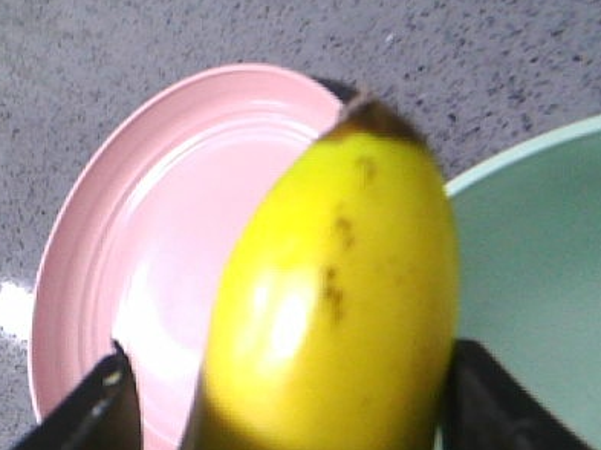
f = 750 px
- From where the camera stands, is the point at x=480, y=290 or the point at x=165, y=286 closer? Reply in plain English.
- Between the point at x=480, y=290 and the point at x=165, y=286, the one closer to the camera is the point at x=480, y=290.
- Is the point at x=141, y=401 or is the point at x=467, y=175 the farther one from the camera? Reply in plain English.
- Of the point at x=141, y=401 and the point at x=467, y=175, the more distant from the viewpoint is the point at x=141, y=401.
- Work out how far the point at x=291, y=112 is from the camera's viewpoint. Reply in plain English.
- The scene depth at the point at x=291, y=112 is 326 millimeters.
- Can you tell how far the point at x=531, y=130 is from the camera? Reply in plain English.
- Seen from the camera, the point at x=531, y=130 lies at a depth of 278 millimeters.
